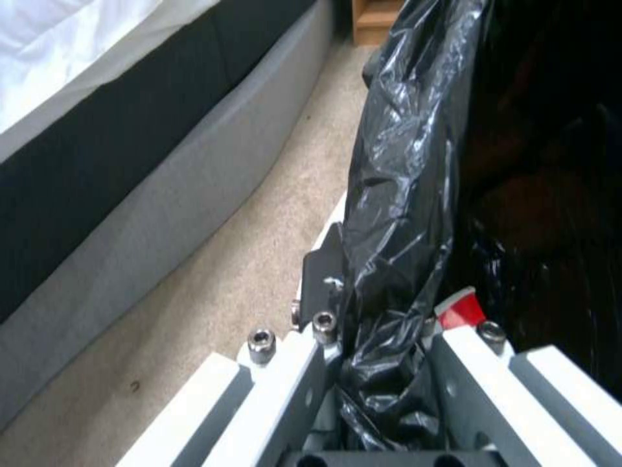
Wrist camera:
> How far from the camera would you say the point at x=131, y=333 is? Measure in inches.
22.4 inches.
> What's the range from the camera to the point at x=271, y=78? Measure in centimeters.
72.1 centimeters.
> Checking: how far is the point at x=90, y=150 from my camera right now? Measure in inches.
16.1 inches.
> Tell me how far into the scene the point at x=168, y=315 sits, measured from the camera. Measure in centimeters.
57.9 centimeters.
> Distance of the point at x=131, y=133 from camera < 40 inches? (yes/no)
Yes.
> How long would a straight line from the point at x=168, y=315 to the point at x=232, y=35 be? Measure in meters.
0.423 meters.
